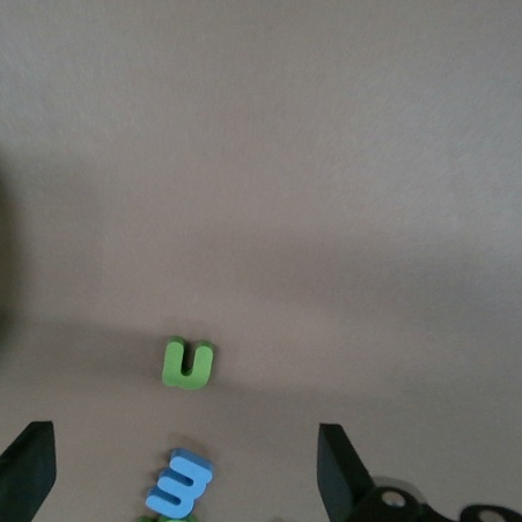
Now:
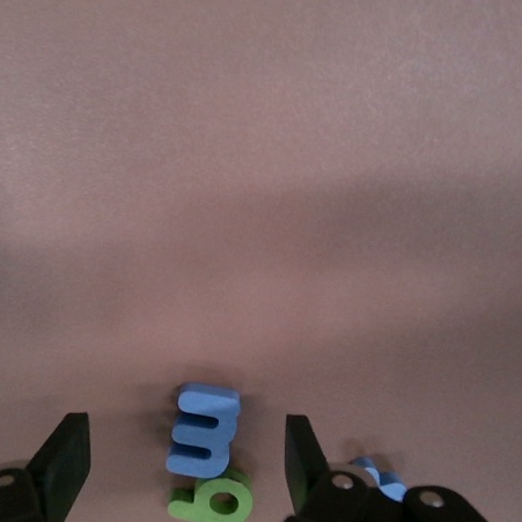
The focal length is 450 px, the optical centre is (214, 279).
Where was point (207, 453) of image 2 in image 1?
[178, 501]
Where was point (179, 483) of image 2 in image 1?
[149, 513]
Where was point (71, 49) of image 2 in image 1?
[179, 209]
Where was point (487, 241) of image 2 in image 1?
[411, 416]
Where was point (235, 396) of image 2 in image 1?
[210, 468]
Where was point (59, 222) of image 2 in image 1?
[129, 317]
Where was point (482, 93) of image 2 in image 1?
[437, 324]
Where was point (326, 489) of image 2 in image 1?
on the gripper
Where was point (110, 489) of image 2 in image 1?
[97, 504]
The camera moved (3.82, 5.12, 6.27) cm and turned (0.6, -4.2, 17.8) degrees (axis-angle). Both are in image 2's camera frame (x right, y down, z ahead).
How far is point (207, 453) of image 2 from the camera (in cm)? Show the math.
In image 1: (178, 501)
Lens distortion: small
With the camera's turn undone = (178, 501) rotated by (-0.6, 4.2, -17.8) degrees = (281, 503)
Parallax in x = 281 − 207 = 74 px
Pixels from centre = 281 − 214 = 67 px
Depth = (focal length × move right − pixels from centre × move ahead) ÷ parallax = (450 × 3.82 − 67 × 6.27) ÷ 74 = (1719 − 420.09) ÷ 74 = 1298.91 ÷ 74 = 17.6 cm
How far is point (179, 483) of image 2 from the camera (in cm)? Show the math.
In image 1: (149, 513)
Lens distortion: small
With the camera's turn undone = (149, 513) rotated by (-0.6, 4.2, -17.8) degrees = (257, 522)
Parallax in x = 257 − 179 = 78 px
Pixels from centre = 257 − 214 = 43 px
Depth = (focal length × move right − pixels from centre × move ahead) ÷ parallax = (450 × 3.82 − 43 × 6.27) ÷ 78 = (1719 − 269.61) ÷ 78 = 1449.39 ÷ 78 = 18.6 cm
